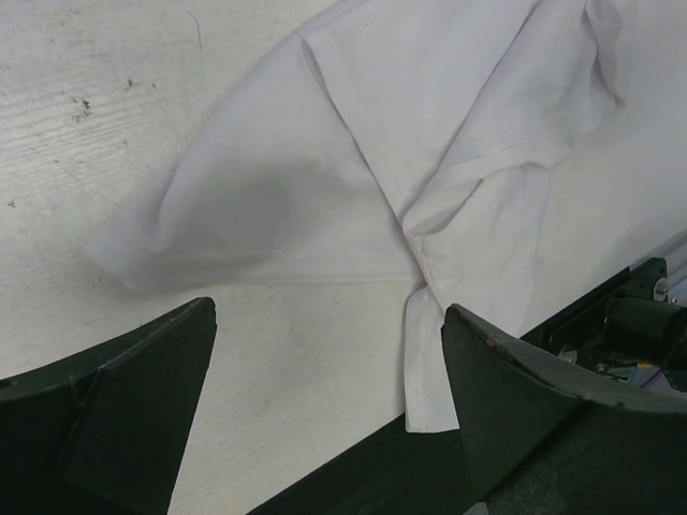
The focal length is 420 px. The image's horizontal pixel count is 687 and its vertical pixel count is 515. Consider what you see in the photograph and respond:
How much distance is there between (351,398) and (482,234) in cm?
16.1

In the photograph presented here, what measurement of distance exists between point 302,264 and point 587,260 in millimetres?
304

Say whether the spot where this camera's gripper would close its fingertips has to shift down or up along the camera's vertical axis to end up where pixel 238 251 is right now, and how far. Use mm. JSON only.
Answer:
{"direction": "up", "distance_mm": 24}

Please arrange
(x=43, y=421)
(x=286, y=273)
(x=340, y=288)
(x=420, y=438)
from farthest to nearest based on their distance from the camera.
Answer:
1. (x=420, y=438)
2. (x=340, y=288)
3. (x=286, y=273)
4. (x=43, y=421)

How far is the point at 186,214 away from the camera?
0.772 ft

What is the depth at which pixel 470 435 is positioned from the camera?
0.116 meters

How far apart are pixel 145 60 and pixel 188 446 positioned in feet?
0.726

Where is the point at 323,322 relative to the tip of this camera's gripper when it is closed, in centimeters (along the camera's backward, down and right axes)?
(-13.8, 2.4, -0.7)

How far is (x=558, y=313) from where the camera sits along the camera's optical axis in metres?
0.407

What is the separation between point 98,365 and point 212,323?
0.063 metres

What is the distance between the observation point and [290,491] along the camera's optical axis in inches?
11.61

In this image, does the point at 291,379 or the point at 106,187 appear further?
the point at 291,379

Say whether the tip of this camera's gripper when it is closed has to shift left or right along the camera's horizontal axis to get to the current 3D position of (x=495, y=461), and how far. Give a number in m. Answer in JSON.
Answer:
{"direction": "right", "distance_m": 0.041}

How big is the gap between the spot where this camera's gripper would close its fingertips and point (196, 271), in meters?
0.122

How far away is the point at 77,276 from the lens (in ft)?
0.708

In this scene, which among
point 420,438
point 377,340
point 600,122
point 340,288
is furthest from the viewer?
point 600,122

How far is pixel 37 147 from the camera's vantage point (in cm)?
20.0

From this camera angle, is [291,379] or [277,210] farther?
[291,379]

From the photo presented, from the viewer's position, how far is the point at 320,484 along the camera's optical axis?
306mm

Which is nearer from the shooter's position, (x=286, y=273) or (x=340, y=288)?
(x=286, y=273)

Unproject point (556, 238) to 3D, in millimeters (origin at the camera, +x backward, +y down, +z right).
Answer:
(-387, -22, 198)

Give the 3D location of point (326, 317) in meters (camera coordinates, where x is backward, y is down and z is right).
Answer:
(-0.288, 0.037, -0.010)

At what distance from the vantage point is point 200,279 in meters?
0.244

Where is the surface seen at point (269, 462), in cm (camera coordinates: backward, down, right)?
(-28.5, 13.6, -4.8)

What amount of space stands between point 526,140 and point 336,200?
0.533 ft

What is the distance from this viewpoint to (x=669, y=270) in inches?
19.18

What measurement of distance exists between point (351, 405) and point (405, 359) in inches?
2.09
